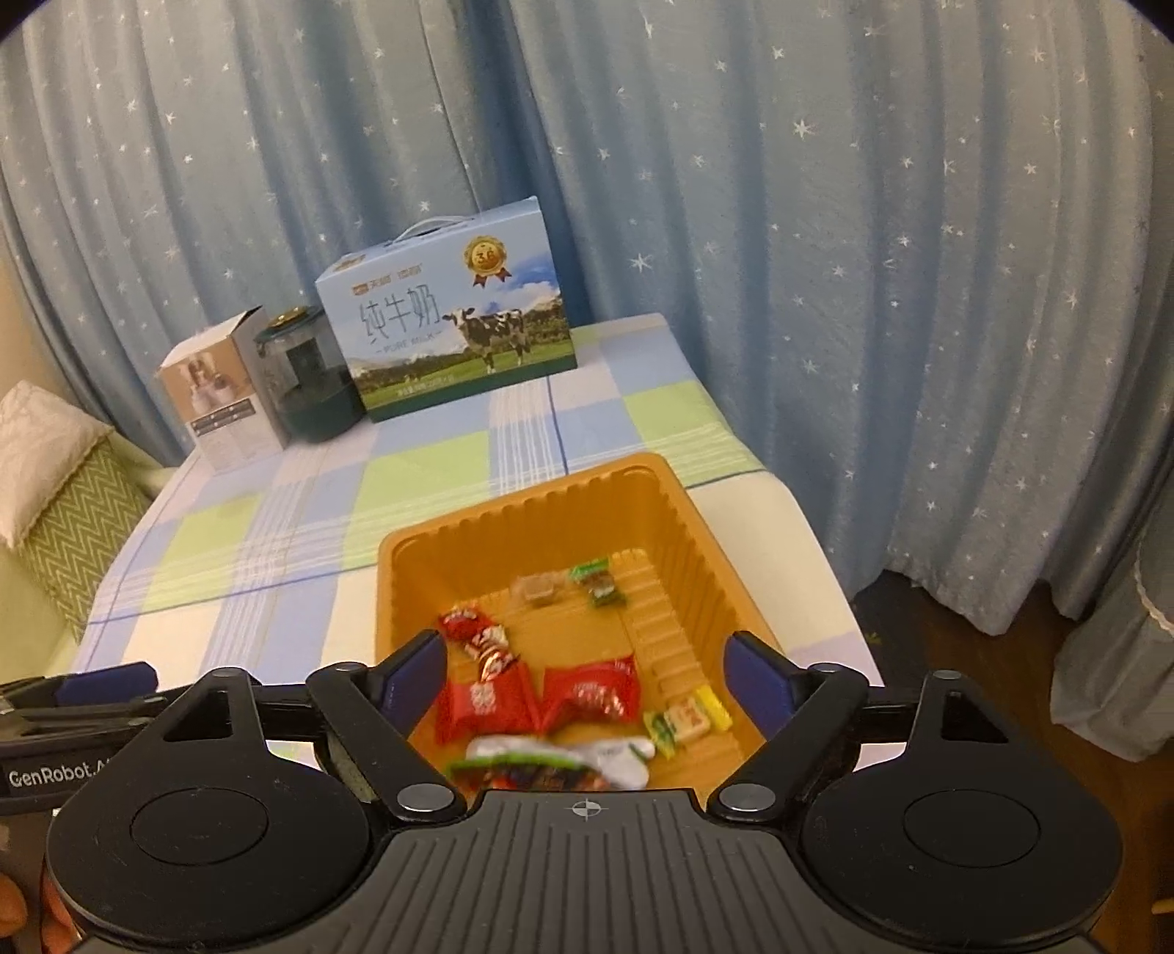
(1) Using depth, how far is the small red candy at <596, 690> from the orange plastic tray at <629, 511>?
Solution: 14.8 centimeters
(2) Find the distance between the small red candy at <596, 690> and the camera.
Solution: 30.0 centimeters
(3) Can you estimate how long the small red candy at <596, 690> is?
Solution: 5.8 centimeters
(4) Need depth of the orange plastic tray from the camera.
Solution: 40.6 centimeters
